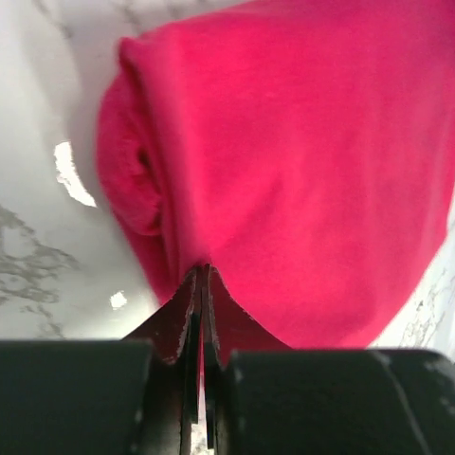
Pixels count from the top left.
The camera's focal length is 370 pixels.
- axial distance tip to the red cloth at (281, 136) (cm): 3.9
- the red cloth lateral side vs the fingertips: right
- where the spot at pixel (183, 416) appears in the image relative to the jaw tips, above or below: below
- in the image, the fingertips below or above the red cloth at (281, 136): below
